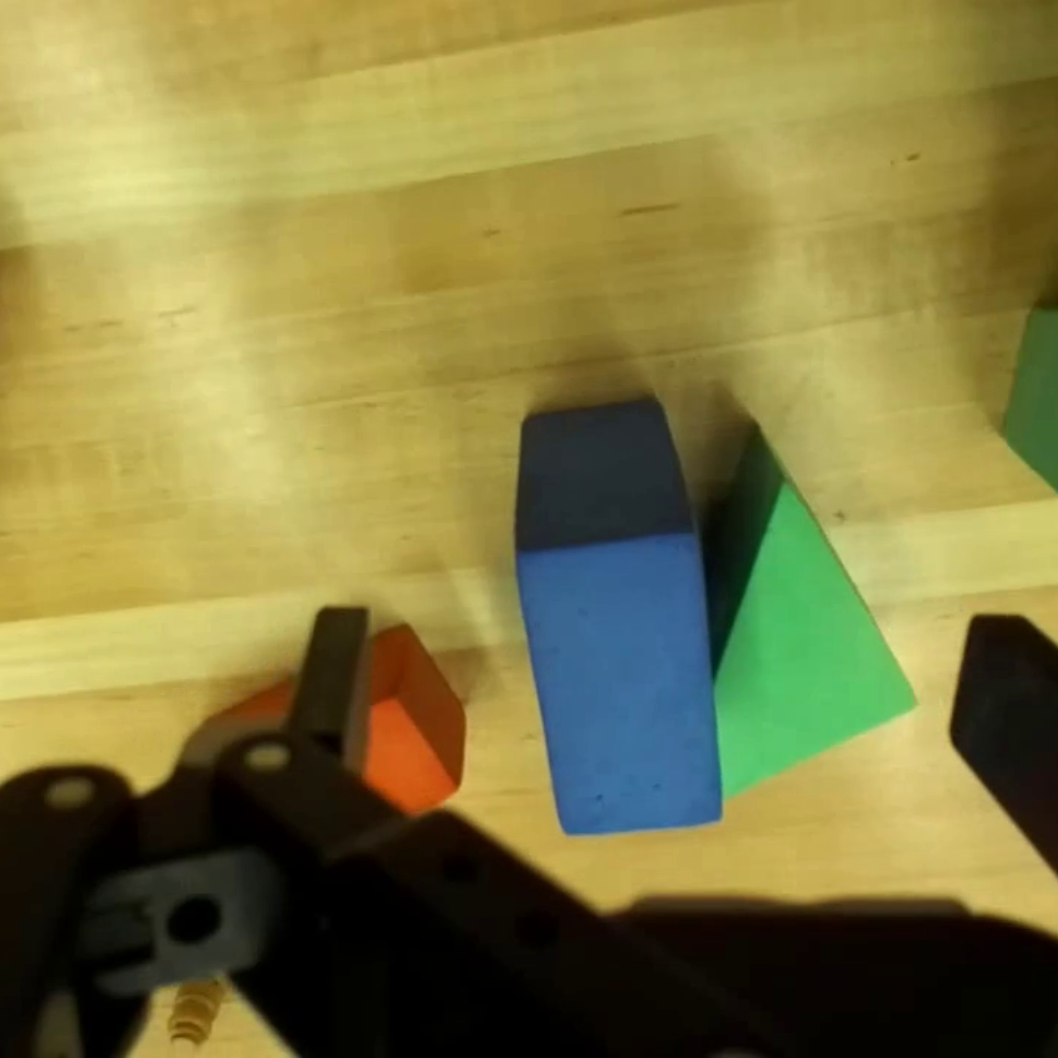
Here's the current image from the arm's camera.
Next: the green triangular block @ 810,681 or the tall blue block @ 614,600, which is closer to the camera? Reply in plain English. The tall blue block, it seems.
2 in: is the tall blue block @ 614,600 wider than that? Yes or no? no
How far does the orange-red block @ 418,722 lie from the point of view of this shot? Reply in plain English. Somewhere near 11.0 in.
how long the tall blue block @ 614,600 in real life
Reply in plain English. I'd guess 4.0 in.
